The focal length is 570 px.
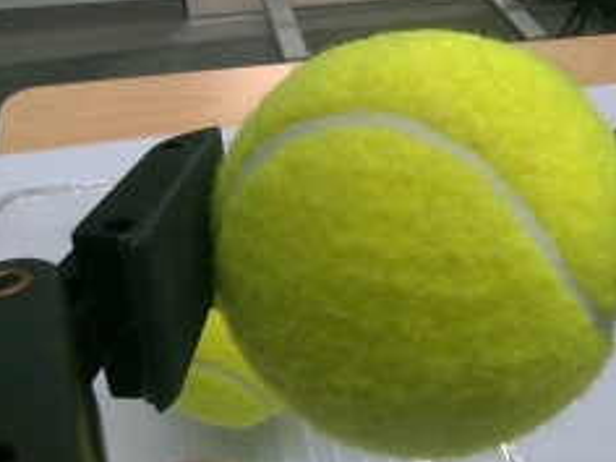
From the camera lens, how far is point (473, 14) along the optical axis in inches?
72.63

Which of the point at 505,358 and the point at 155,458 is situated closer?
the point at 505,358

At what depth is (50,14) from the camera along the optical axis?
165.7cm

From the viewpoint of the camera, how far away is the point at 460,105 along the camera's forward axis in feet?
0.252

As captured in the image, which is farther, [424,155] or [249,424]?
[249,424]

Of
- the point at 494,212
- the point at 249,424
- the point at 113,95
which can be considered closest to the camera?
the point at 494,212

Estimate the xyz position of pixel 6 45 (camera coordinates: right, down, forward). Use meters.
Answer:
(-0.807, -0.502, 1.621)

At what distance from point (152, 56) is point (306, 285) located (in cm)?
166.4

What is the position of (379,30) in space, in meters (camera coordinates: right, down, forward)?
(0.227, -0.632, 1.752)

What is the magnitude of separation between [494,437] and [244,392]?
133 millimetres

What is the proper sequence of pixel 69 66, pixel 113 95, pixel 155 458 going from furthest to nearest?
1. pixel 69 66
2. pixel 113 95
3. pixel 155 458

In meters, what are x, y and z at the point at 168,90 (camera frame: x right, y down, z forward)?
(-0.105, -0.108, 0.447)

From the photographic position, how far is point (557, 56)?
19.60 inches

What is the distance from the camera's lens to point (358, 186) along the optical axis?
0.252 feet

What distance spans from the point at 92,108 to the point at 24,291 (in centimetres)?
38.5

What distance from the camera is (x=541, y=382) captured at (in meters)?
0.079

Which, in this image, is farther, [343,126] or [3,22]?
[3,22]

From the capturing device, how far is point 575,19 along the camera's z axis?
183.2cm

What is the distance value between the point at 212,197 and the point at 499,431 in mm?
61

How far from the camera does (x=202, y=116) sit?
1.397 feet

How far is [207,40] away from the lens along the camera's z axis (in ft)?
5.505

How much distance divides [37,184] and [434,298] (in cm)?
32.3

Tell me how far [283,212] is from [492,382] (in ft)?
0.126
